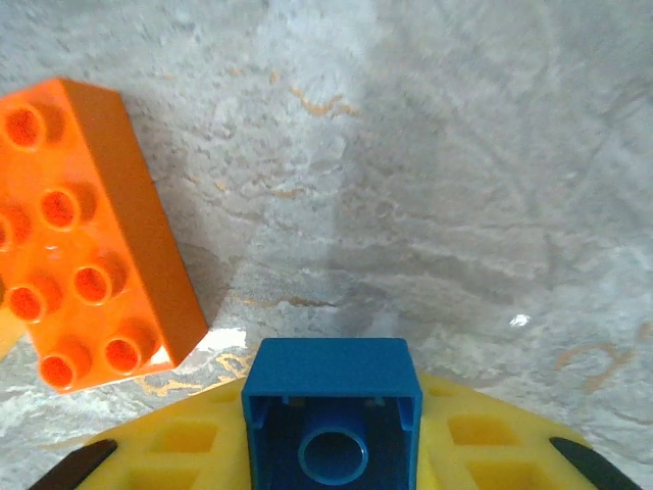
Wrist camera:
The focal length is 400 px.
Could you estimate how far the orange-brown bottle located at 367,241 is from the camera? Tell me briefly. No orange-brown bottle in view, so I can't say.
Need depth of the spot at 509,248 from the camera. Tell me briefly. Somewhere near 0.093 metres.
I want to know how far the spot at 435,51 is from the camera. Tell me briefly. I'd say 0.085 metres.
